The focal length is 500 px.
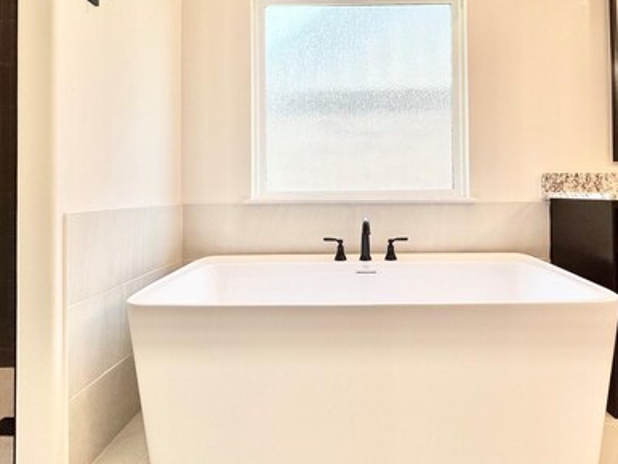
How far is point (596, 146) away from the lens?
239 centimetres

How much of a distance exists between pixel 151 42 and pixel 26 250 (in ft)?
3.67

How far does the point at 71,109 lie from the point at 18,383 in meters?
0.82

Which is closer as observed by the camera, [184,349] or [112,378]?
[184,349]

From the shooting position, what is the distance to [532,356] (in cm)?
146

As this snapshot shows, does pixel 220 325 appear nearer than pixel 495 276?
Yes

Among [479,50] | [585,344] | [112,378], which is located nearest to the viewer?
[585,344]

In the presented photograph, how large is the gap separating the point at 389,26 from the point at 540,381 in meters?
1.86

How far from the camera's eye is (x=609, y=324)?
1424mm

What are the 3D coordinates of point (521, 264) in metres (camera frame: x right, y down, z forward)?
(0.96, 0.14, 2.21)

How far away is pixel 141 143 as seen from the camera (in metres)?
2.12

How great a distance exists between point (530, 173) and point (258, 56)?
60.0 inches

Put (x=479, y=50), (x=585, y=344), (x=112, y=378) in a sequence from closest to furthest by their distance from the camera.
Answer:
1. (x=585, y=344)
2. (x=112, y=378)
3. (x=479, y=50)

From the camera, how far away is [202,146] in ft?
8.54

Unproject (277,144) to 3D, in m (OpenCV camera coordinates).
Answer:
(-0.16, -0.47, 2.63)

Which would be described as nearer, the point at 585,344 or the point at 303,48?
the point at 585,344

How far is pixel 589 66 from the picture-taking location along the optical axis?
7.73 feet

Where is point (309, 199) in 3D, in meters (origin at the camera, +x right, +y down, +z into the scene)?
(0.01, -0.18, 2.56)

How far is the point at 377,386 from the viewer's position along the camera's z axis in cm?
153

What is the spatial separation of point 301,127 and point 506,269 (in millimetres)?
1244

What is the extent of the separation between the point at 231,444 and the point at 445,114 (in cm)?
183

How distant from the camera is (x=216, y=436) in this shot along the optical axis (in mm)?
1608

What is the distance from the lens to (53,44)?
149cm
